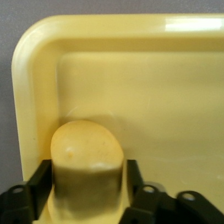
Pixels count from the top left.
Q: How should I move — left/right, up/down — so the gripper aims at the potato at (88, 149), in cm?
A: 0.0 cm to the left; 2.7 cm up
